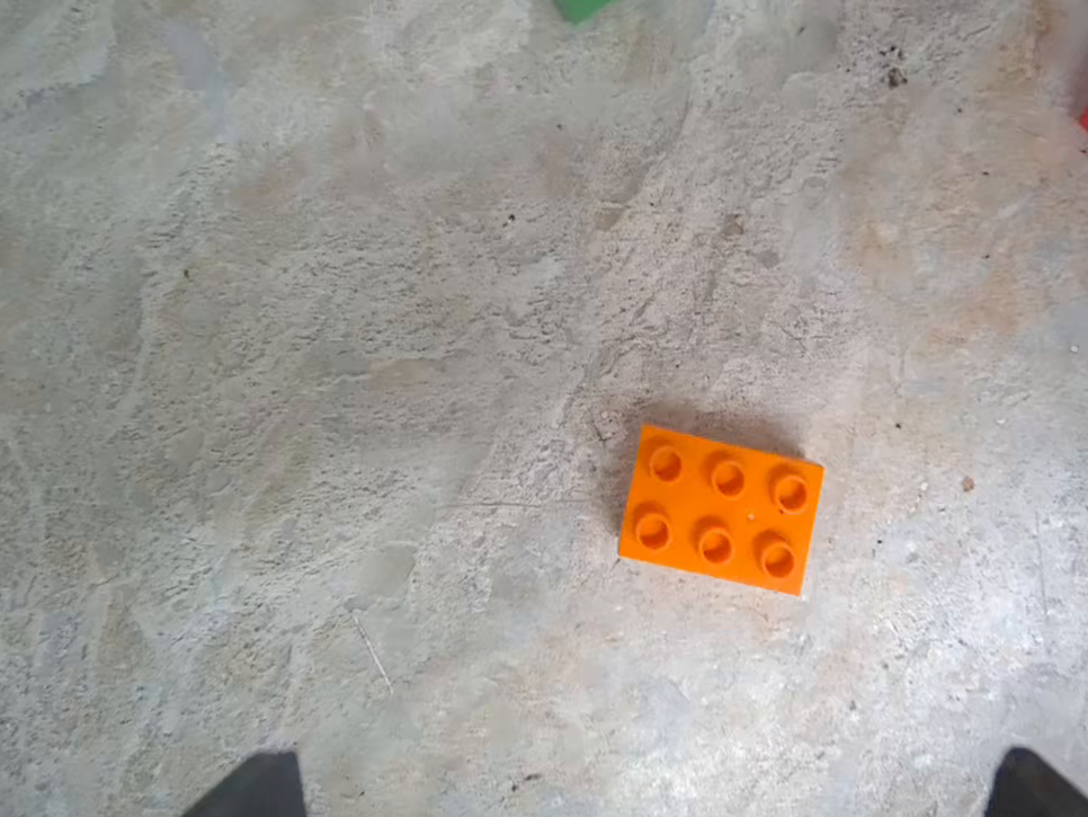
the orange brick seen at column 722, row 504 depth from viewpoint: 18.9 cm
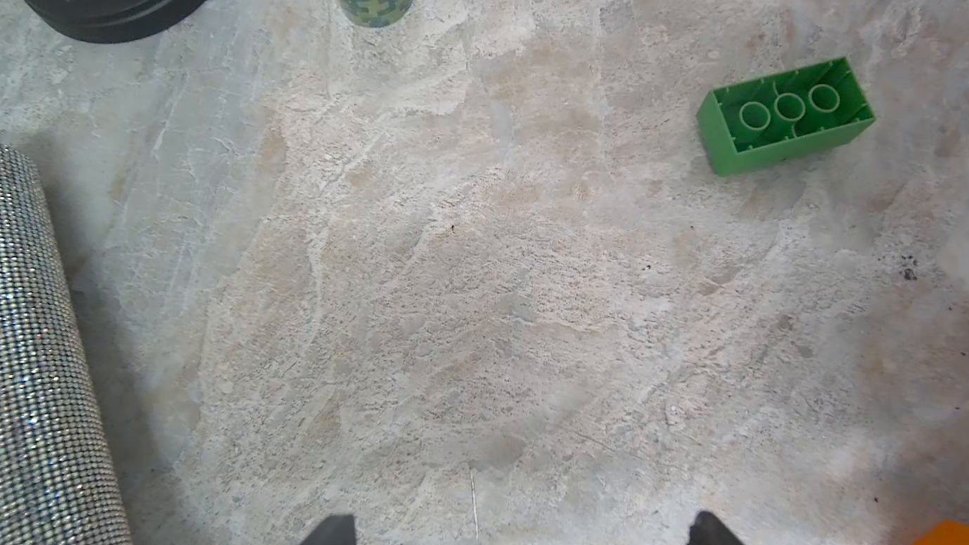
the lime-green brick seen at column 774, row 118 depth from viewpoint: 20.1 cm
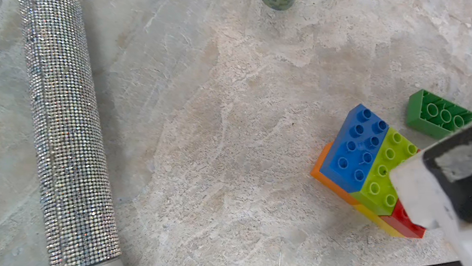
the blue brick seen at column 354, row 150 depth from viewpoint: 22.4 cm
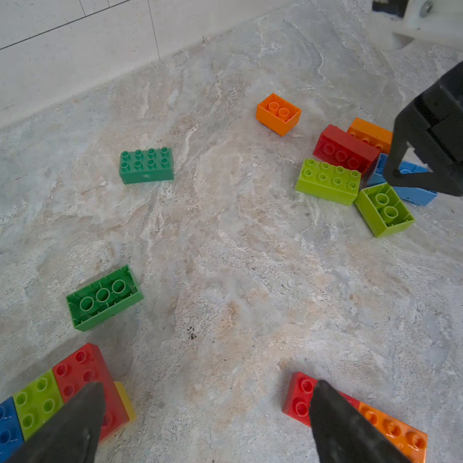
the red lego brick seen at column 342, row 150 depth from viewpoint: 28.9 cm
